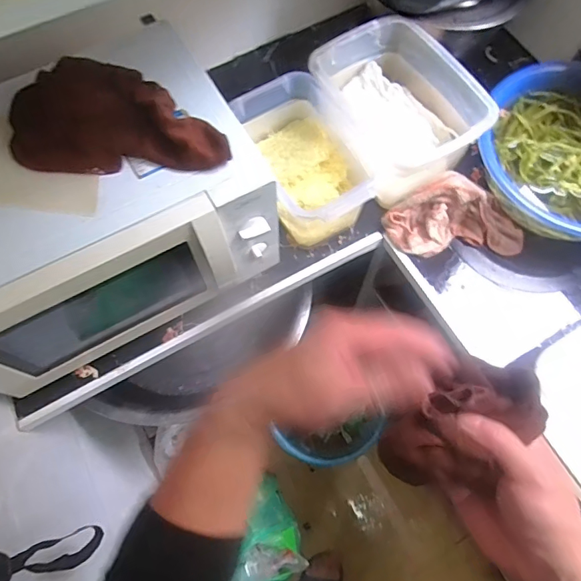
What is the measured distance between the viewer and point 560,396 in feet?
2.65

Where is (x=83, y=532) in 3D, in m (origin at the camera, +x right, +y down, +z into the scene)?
(-0.256, 0.299, 0.583)

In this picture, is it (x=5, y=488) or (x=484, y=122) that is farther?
(x=484, y=122)

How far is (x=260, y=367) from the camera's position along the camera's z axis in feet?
1.01

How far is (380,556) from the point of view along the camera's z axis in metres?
1.20

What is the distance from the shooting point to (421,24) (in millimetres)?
723

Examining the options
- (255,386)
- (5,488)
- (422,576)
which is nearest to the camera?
(255,386)

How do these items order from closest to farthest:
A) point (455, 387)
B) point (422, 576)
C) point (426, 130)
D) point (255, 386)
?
point (255, 386)
point (455, 387)
point (426, 130)
point (422, 576)

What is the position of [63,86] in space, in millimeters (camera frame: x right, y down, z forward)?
(-236, -212, 490)

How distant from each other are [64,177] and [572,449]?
0.86m

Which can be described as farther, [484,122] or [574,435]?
[574,435]

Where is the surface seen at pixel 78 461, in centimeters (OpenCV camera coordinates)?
(-35.4, 28.5, 78.6)

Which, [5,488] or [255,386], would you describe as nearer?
[255,386]

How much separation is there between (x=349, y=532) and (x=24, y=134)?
1163 mm

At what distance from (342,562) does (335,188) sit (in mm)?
990

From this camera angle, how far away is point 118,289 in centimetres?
105.7

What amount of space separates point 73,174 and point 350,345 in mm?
368

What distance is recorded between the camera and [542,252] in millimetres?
744

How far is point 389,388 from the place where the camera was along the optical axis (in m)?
0.30

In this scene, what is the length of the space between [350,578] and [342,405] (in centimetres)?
111.2

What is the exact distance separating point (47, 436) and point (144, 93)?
1.743 ft

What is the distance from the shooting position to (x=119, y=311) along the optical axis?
106.2 centimetres

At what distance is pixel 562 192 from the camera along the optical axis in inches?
27.07
